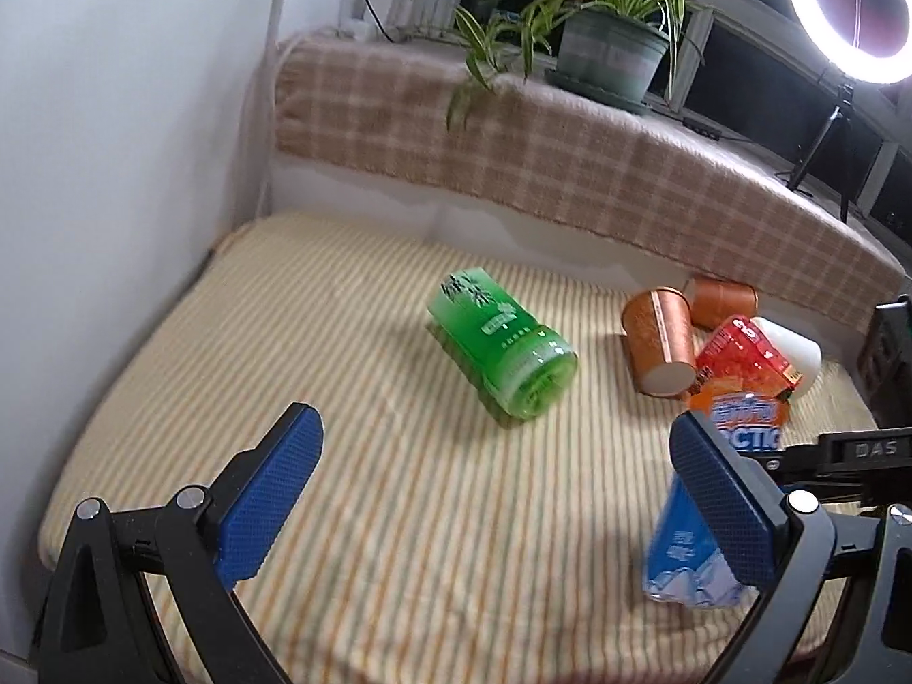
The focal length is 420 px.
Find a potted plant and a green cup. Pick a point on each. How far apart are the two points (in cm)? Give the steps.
Potted plant: pixel (609, 52), depth ~ 42.8 cm
Green cup: pixel (504, 352), depth ~ 27.9 cm
Gap in the image plane ~ 35.2 cm
Depth gap = 42.8 - 27.9 = 14.9 cm
Distance = sqrt(gap in the image plane**2 + depth gap**2) = sqrt(35.2**2 + 14.9**2) = 38.2 cm
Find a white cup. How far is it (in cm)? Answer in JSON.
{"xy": [793, 352], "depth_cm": 36.5}
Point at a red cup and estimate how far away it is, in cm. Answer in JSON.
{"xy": [659, 340], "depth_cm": 34.1}
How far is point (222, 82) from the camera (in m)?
0.317
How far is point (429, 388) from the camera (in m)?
0.302
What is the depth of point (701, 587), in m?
0.160
